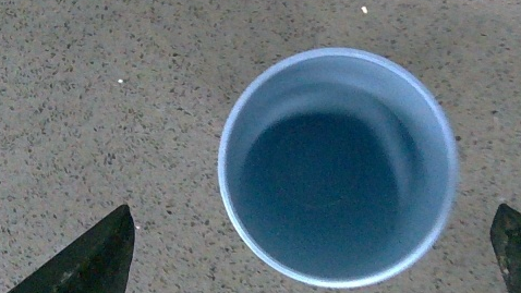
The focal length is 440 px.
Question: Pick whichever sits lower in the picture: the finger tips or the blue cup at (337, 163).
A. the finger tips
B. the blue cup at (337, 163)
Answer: A

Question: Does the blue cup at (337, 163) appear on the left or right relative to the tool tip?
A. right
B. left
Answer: A

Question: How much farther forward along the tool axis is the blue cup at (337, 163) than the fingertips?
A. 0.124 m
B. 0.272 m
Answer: A

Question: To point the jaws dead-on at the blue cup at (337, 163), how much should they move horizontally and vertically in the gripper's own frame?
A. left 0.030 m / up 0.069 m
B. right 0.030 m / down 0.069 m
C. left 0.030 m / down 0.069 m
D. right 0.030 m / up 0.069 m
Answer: B

